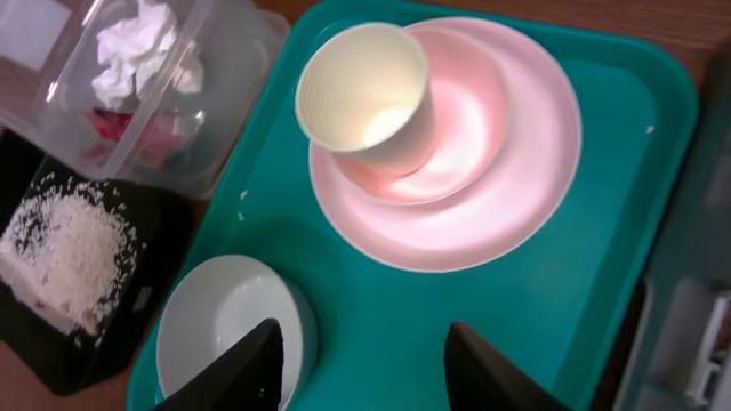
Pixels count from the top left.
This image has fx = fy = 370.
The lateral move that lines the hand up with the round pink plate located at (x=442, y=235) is 5.4 centimetres to the right.
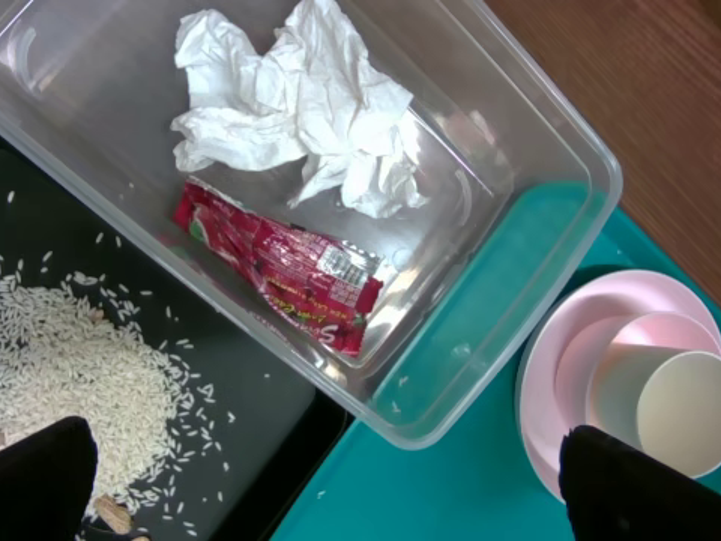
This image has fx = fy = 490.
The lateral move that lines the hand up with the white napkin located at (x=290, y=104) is 2.2 centimetres to the left.
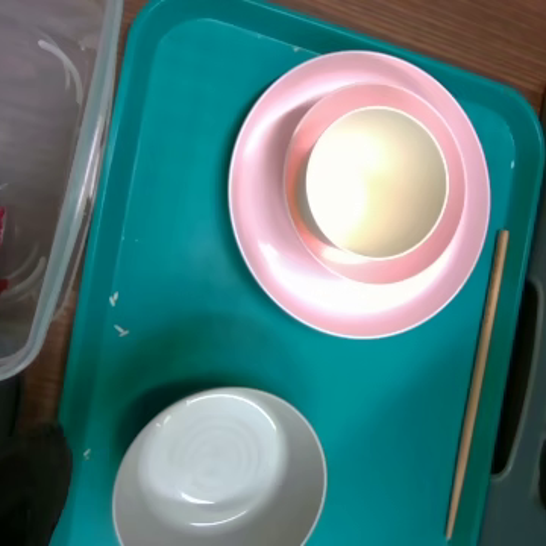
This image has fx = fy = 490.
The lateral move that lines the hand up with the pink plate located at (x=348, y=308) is 2.7 centimetres to the right.
